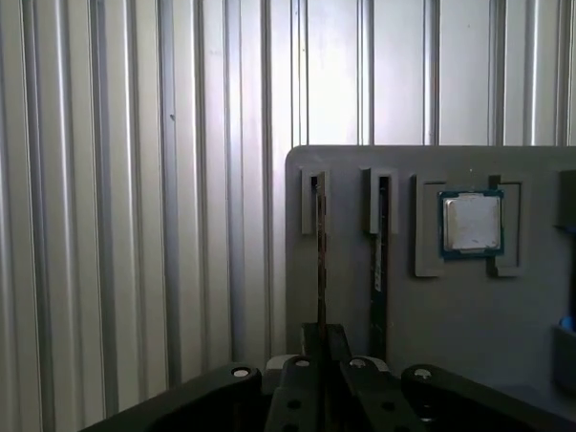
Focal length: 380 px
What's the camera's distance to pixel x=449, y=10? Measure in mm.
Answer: 220 millimetres or so.
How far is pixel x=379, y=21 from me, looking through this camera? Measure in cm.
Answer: The camera is 22.1 centimetres from pixel x=379, y=21.
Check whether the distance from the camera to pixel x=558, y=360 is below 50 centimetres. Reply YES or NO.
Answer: YES
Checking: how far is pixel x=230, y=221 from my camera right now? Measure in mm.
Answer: Maybe 228 millimetres.
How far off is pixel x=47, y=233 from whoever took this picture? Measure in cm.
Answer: The camera is 23.0 centimetres from pixel x=47, y=233.
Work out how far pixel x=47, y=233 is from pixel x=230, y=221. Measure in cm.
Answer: Roughly 11.2 centimetres in a straight line.
